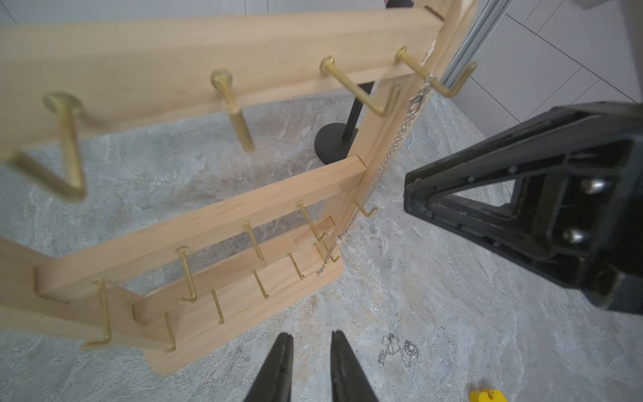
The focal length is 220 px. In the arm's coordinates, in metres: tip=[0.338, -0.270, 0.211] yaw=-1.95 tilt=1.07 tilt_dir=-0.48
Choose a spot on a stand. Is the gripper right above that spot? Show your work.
Stand: pixel (208, 226)
Where the gripper would land: (282, 358)
Gap right in the picture ≈ -0.060 m
Gap up in the picture ≈ 0.055 m
Picture right, in the arm's axes = (cos(yaw), sin(yaw)) = (cos(-1.95), sin(-1.95)) = (-0.370, -0.929)
Picture up, in the arm's axes = (-sin(yaw), cos(yaw)) = (0.929, -0.370)
Move = gap right × picture right + gap up × picture up = -0.060 × (-0.370, -0.929) + 0.055 × (0.929, -0.370) = (0.073, 0.035) m
New position = tip + move = (0.338, -0.270) + (0.073, 0.035) = (0.411, -0.235) m
Distance to move = √(0.073² + 0.035²) = 0.081 m
Lined up (within 0.02 m)? 0.081 ≥ 0.02, so no
